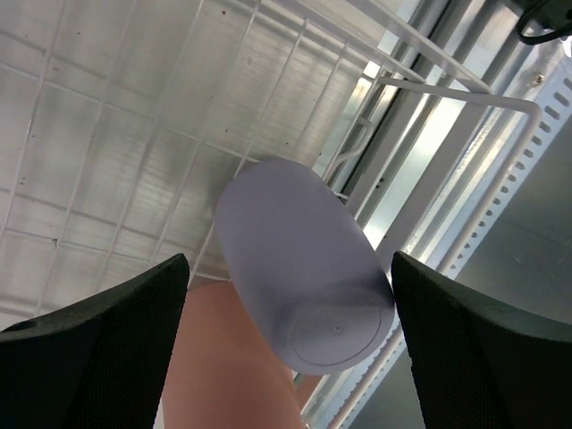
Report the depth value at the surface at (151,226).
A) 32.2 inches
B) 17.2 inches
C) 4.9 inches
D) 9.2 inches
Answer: D
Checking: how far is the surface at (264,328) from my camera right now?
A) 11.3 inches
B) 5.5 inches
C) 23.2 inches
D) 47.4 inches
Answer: B
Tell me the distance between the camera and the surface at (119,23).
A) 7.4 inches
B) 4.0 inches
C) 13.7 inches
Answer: A
